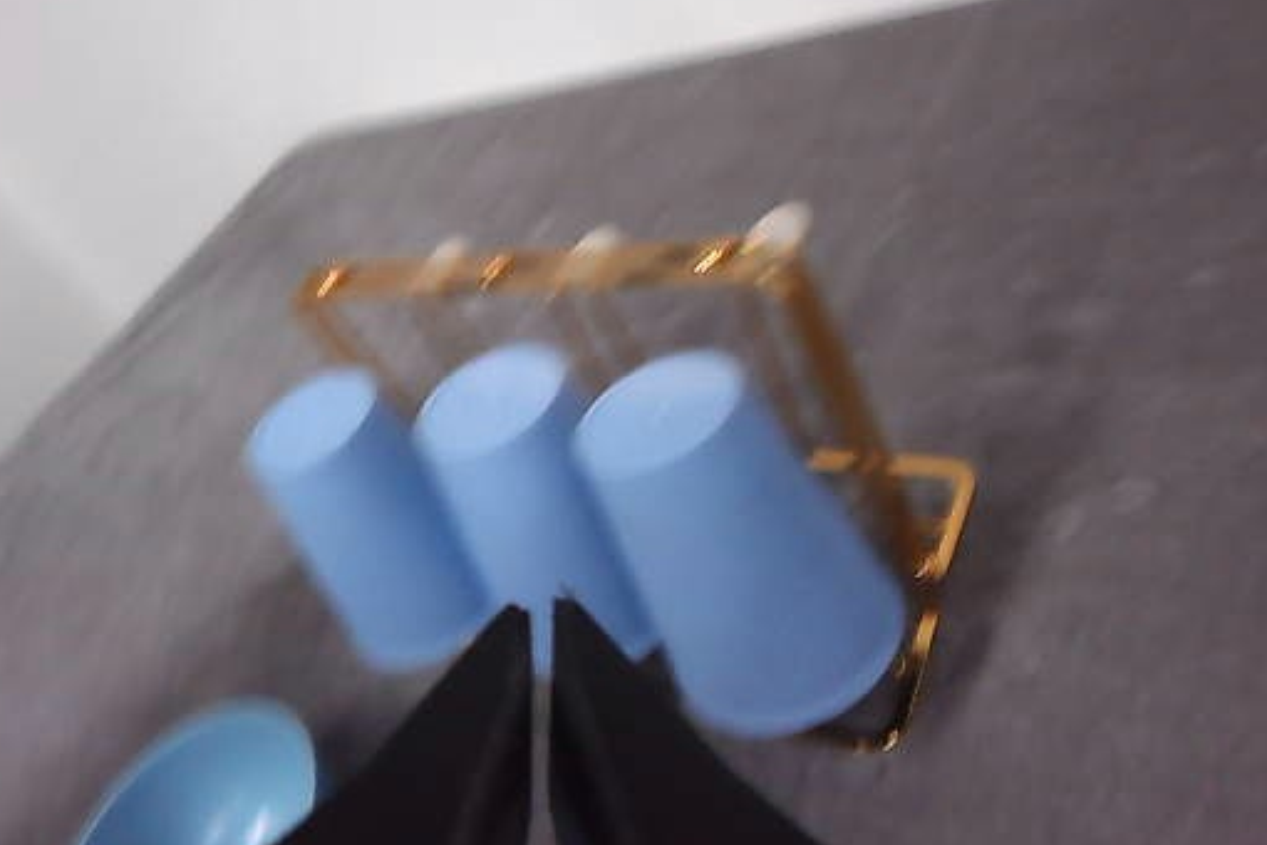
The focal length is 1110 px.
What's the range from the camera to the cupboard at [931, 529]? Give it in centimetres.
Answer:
44.0 cm
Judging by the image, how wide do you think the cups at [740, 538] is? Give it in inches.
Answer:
2.8 in
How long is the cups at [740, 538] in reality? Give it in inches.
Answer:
4.9 in
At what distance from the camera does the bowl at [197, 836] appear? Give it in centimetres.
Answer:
48.3 cm
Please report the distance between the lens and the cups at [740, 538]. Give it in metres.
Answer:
0.331 m
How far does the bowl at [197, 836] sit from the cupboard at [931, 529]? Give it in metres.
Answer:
0.334 m
